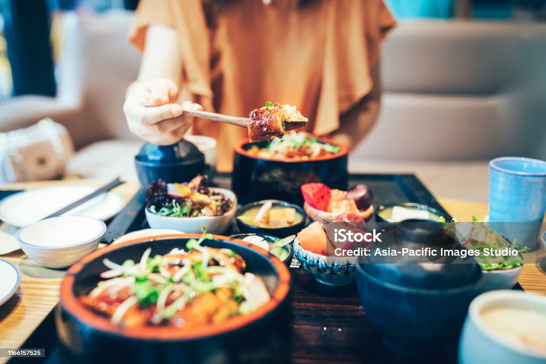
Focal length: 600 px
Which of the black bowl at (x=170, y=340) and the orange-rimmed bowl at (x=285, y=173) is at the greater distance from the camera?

The orange-rimmed bowl.

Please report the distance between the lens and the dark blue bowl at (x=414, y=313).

About 56.9 centimeters.

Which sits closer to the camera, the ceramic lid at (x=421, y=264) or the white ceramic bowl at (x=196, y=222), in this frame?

The ceramic lid.

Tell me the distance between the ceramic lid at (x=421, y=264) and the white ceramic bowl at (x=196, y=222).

About 32.5 centimeters.

